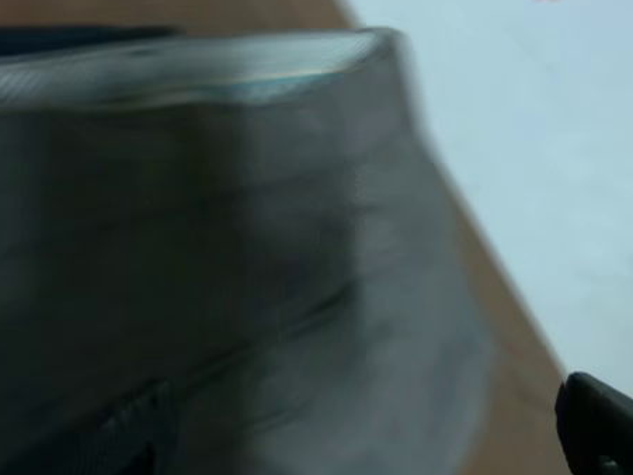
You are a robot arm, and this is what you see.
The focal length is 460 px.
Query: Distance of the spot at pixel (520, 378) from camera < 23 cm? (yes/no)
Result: No.
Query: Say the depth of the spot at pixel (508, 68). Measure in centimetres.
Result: Roughly 38.5 cm from the viewpoint.
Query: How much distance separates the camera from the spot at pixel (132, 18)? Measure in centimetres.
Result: Looks like 30.5 cm.
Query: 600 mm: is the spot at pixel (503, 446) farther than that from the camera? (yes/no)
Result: No.
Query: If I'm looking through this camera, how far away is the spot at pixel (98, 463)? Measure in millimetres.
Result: It's 73 mm away.
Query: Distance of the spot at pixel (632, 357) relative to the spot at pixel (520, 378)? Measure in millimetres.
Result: About 135 mm, straight-line.
